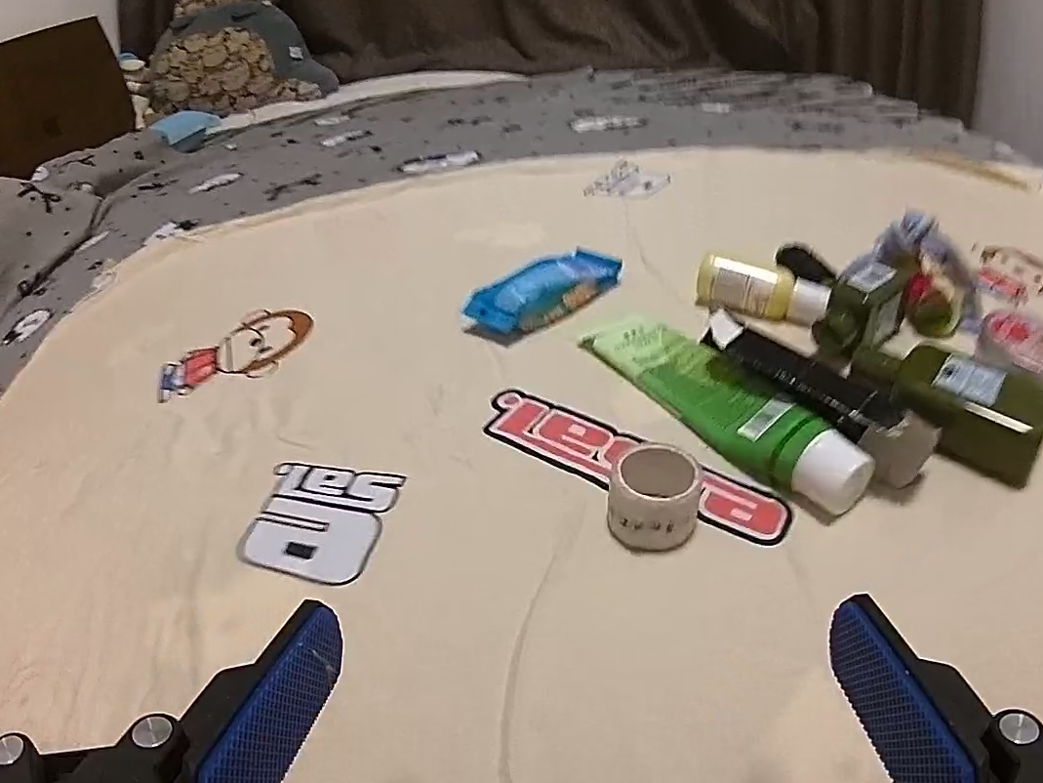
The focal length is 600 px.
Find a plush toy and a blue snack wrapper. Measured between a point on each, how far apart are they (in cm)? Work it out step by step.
Plush toy: at (228, 55), depth ≈ 112.1 cm
Blue snack wrapper: at (548, 288), depth ≈ 33.4 cm
Offset across the image ≈ 128.6 cm
Depth offset = 112.1 - 33.4 = 78.7 cm
Straight-line distance = sqrt(offset across the image^2 + depth offset^2) = sqrt(128.6^2 + 78.7^2) = 150.8 cm
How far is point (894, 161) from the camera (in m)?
0.58
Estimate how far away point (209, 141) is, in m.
1.04
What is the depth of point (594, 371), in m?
0.30
